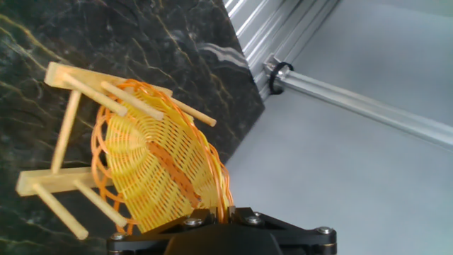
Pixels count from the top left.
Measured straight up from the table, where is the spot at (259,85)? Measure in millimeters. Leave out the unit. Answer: 0
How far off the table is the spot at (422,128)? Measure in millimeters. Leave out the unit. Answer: 297
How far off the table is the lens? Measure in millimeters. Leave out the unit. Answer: 300
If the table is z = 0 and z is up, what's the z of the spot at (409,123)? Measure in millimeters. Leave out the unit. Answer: 278
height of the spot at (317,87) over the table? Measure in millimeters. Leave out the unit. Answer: 115
